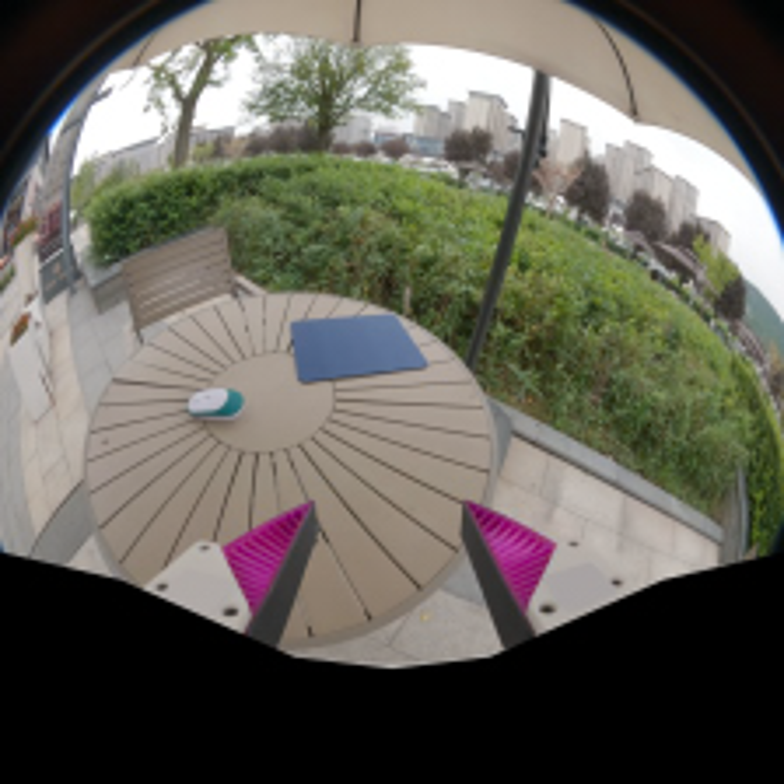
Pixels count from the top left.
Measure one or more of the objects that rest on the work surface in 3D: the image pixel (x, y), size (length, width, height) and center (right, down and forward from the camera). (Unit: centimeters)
1. white and teal computer mouse: [211, 404]; [9.3, 4.5, 2.8]; [-28.1, 2.3, 43.1] cm

